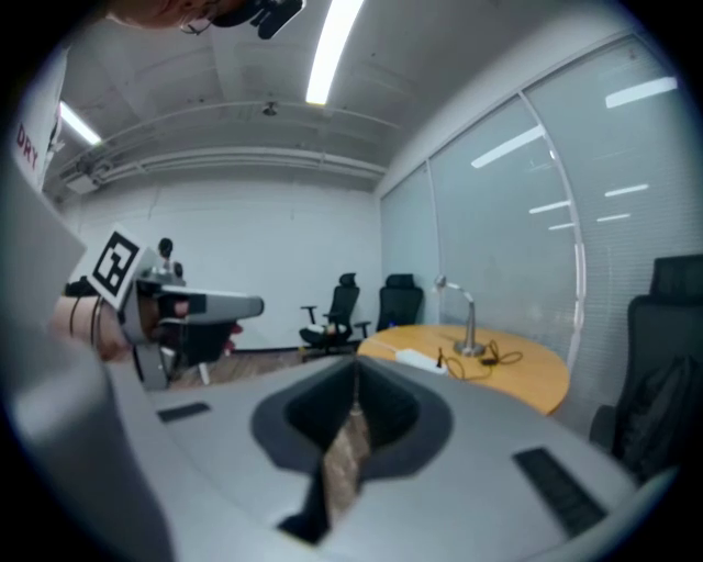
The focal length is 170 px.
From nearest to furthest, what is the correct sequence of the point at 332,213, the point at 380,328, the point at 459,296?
the point at 459,296 → the point at 380,328 → the point at 332,213

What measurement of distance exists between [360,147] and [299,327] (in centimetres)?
316.0

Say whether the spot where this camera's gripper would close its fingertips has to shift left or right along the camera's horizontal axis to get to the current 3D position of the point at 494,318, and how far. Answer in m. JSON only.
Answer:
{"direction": "right", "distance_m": 0.985}

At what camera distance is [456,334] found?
94.0 centimetres

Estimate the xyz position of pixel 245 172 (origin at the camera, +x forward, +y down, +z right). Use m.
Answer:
(2.083, -1.636, -1.752)

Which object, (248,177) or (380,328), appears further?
(248,177)

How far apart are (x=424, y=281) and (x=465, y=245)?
0.595m

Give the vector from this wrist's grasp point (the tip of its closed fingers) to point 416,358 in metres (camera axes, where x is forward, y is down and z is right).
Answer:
(0.511, 0.290, 0.260)

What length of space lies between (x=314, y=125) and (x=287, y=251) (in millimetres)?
1926

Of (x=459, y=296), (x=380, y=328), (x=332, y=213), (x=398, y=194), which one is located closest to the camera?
(x=459, y=296)

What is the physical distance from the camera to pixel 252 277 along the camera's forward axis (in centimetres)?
211.1

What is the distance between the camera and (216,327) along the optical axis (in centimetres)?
15.0

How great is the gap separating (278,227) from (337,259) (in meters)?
1.009

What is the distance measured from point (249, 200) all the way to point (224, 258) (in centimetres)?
94.4

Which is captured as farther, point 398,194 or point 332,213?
point 332,213

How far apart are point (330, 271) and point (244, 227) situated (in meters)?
1.439

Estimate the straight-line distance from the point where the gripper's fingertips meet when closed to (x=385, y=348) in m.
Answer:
0.772

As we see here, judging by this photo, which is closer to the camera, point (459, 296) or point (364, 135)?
point (459, 296)

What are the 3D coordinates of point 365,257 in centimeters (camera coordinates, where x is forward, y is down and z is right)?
(261.3, -29.2, 15.3)

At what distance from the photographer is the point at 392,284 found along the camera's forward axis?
1891 millimetres

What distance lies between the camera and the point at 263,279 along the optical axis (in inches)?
85.08

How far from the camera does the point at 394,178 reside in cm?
210.6

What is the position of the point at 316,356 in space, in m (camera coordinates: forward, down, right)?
(2.000, 1.056, -0.507)

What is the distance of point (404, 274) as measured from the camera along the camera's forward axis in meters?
1.810

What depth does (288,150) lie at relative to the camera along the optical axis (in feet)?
5.669

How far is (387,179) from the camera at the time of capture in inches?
90.06

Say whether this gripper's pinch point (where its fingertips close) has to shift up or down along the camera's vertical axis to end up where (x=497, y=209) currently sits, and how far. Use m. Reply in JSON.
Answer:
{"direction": "up", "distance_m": 0.519}
